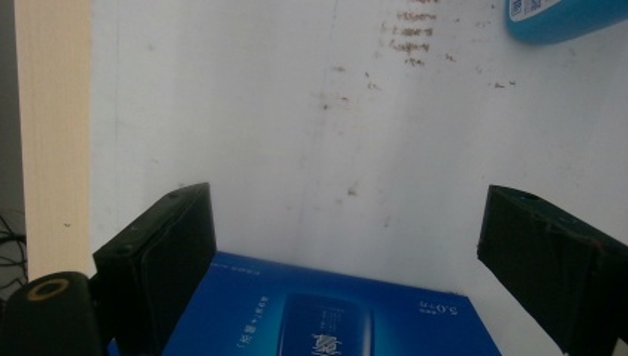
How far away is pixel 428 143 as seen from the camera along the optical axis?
0.866ft

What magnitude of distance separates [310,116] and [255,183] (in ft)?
0.251

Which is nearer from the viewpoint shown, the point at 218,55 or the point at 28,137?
the point at 218,55

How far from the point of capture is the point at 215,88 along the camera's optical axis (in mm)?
272

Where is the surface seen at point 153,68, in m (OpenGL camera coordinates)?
(-0.138, 0.094, -0.274)

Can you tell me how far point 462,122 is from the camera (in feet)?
0.846

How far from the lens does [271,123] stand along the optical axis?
0.274m

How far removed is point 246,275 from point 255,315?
5.3 cm

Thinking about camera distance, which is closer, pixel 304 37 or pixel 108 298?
pixel 108 298

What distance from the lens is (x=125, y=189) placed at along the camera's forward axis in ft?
0.991

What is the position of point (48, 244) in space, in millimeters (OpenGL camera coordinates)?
(-291, -71, -348)

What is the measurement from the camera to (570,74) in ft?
0.798

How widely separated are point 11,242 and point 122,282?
4.909 ft

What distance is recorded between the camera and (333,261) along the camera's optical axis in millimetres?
296

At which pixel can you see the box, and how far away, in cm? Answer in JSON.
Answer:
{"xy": [326, 318], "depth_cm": 22.8}

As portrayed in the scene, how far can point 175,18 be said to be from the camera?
0.861 feet

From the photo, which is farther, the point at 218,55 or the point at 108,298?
the point at 218,55

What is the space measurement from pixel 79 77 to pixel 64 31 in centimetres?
4.1
